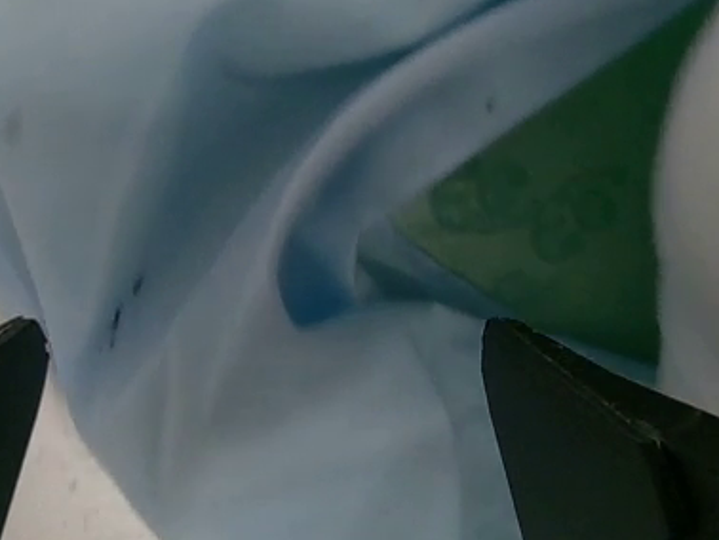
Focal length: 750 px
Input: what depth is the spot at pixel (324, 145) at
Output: Estimated at 18.6 cm.
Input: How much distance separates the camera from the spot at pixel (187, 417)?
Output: Approximately 19.7 cm.
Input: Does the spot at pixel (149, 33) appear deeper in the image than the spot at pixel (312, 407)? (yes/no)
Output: No.
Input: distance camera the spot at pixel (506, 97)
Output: It's roughly 19.1 cm from the lens.
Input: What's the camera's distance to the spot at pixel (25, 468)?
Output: Its depth is about 18.7 cm.
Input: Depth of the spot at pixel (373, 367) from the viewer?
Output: It's roughly 20.4 cm from the lens.
